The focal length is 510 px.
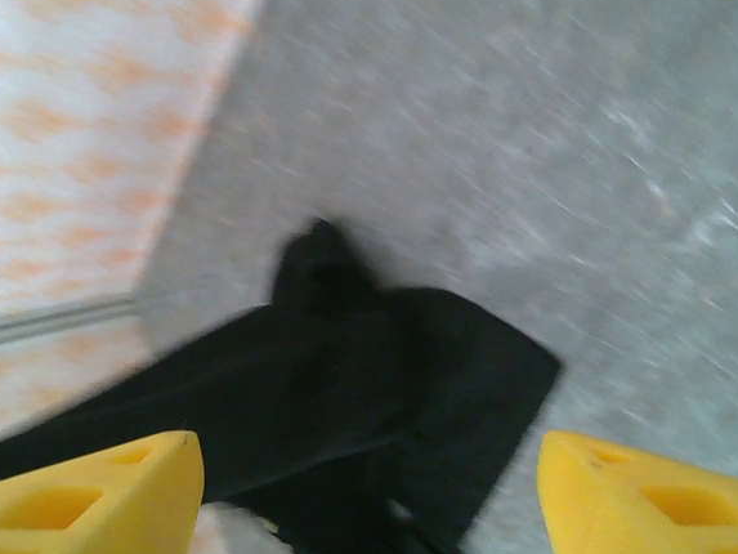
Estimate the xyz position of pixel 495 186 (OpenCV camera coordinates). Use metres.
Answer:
(0.078, -0.056, 0.309)

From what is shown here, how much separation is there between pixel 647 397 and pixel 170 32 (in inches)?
18.80

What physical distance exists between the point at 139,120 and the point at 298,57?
0.711 feet

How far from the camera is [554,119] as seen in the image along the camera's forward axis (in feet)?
0.902

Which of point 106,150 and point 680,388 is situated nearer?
point 680,388

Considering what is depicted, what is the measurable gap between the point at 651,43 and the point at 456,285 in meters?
0.177

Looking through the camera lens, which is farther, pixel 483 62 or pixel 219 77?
pixel 219 77

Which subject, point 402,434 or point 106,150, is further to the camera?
point 106,150

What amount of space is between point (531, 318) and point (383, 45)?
0.702ft

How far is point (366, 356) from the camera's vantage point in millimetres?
337

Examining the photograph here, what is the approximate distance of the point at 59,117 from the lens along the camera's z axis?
482 millimetres

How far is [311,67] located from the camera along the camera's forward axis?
411mm

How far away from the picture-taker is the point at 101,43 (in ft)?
1.420

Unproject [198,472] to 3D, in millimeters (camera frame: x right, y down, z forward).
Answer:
(-32, 36, 94)

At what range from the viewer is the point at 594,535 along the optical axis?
7.3cm

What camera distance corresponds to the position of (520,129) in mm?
290

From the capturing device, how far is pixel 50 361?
0.783 meters

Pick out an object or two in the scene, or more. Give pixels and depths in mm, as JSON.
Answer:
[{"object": "black t-shirt", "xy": [362, 400], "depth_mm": 320}]
